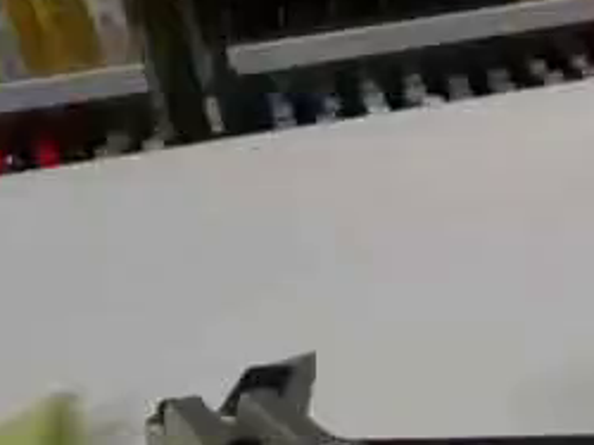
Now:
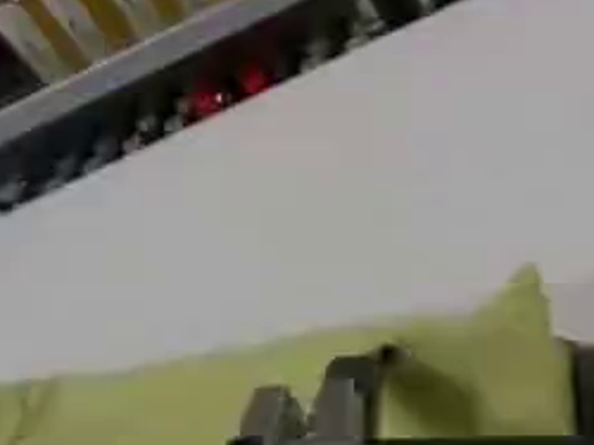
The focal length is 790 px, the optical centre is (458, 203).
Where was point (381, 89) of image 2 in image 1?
[121, 191]
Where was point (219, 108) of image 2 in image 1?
[7, 170]
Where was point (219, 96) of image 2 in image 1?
[10, 159]
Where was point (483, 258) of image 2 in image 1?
[134, 318]
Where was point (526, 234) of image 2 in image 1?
[168, 308]
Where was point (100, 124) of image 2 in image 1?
out of view
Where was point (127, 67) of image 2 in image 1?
out of view
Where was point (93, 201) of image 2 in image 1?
out of view
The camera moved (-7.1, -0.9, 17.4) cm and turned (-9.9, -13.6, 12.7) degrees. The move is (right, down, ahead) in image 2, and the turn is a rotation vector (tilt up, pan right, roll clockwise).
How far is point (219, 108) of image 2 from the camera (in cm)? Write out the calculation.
In image 1: (7, 170)
Lens distortion: small
With the camera's turn undone = (7, 170) rotated by (9.9, 13.6, -12.7) degrees = (214, 114)
Parallax in y = 114 - 108 = 6 px, too small to triangulate
Estimated depth ≈ 106.0 cm
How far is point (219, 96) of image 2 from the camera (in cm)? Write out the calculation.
In image 1: (10, 159)
Lens distortion: small
With the camera's turn undone = (10, 159) rotated by (9.9, 13.6, -12.7) degrees = (214, 104)
Parallax in y = 104 - 96 = 8 px, too small to triangulate
Estimated depth ≈ 108.1 cm
